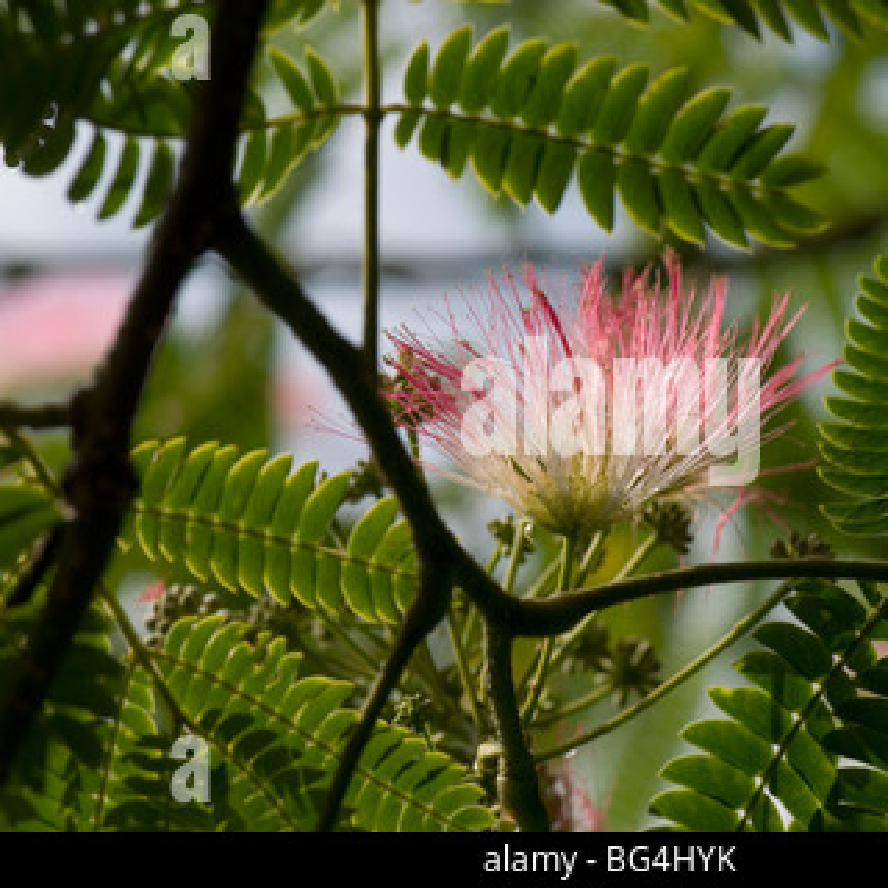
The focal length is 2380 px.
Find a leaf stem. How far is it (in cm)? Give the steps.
Position in the image: (675, 678)
Edge pixels: (536, 758), (795, 586)
Apparent size = sqrt((795 - 536)^2 + (758 - 586)^2) = 311 px
Physical size ≈ 3.4 cm
Depth = focal length * physical size / apparent size = 2380 * 3.4 / 311 = 26.0 cm
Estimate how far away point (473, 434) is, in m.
0.286
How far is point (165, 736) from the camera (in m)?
0.245
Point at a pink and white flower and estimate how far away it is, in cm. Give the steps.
Position in the image: (595, 395)
Edge pixels: (395, 406), (828, 367)
Apparent size = sqrt((828 - 395)^2 + (406 - 367)^2) = 435 px
Physical size ≈ 5.1 cm
Depth = focal length * physical size / apparent size = 2380 * 5.1 / 435 = 27.9 cm
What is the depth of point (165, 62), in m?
0.254
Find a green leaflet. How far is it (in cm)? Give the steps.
Position in the image: (606, 140)
Edge pixels: (406, 84), (817, 217)
Apparent size = sqrt((817 - 406)^2 + (217 - 84)^2) = 432 px
Physical size ≈ 4.9 cm
Depth = focal length * physical size / apparent size = 2380 * 4.9 / 432 = 27.0 cm
